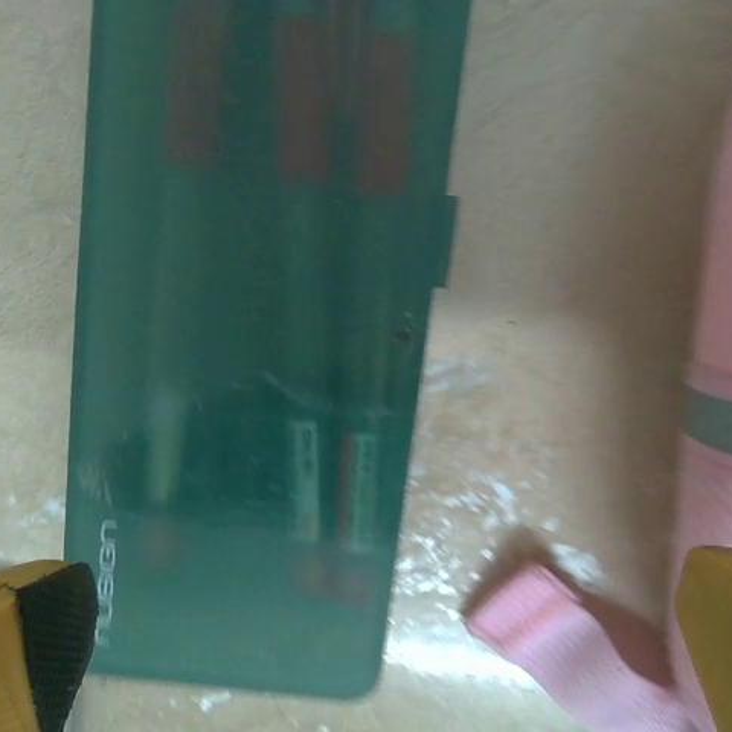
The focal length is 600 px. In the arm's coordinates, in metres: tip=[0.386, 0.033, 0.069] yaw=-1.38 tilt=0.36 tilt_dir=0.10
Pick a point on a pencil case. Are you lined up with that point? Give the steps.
Pencil case: pixel (261, 351)
Where the gripper would land: (377, 517)
Gap right in the picture ≈ -0.023 m
Gap up in the picture ≈ 0.035 m
Picture right, in the arm's axes = (cos(yaw), sin(yaw)) = (cos(-1.38), sin(-1.38)) = (0.190, -0.982)
Picture up, in the arm's axes = (-sin(yaw), cos(yaw)) = (0.982, 0.190)
Move = gap right * picture right + gap up * picture up = -0.023 * (0.190, -0.982) + 0.035 * (0.982, 0.190) = (0.030, 0.029) m
New position = tip + move = (0.386, 0.033) + (0.030, 0.029) = (0.416, 0.062) m
Distance to move = sqrt(0.030^2 + 0.029^2) = 0.042 m
Lined up (within 0.02 m)? 0.042 >= 0.02, so no
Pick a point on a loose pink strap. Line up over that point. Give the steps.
Loose pink strap: pixel (557, 635)
Where the gripper would land: (377, 517)
Gap right in the picture ≈ 0.044 m
Gap up in the picture ≈ -0.036 m
Picture right, in the arm's axes = (cos(yaw), sin(yaw)) = (cos(-1.38), sin(-1.38)) = (0.190, -0.982)
Picture up, in the arm's axes = (-sin(yaw), cos(yaw)) = (0.982, 0.190)
Move = gap right * picture right + gap up * picture up = 0.044 * (0.190, -0.982) + (-0.036) * (0.982, 0.190) = (-0.027, -0.050) m
New position = tip + move = (0.386, 0.033) + (-0.027, -0.050) = (0.359, -0.017) m
Distance to move = sqrt((-0.027)^2 + (-0.050)^2) = 0.057 m
Already lined up (within 0.02 m)? 0.057 >= 0.02, so no
